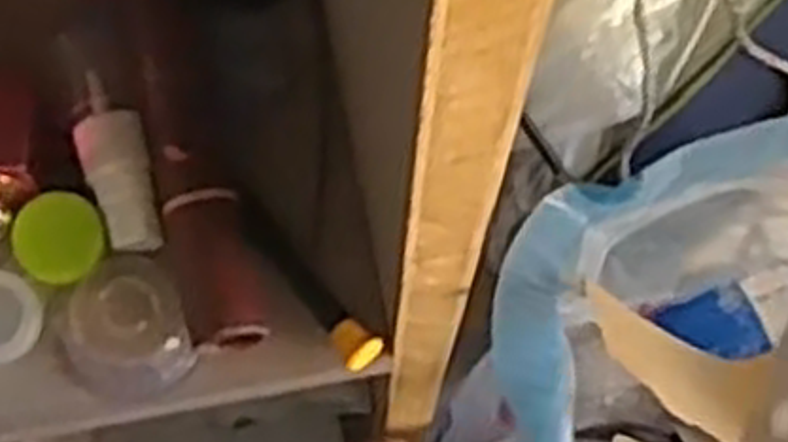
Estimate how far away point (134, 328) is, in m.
0.380
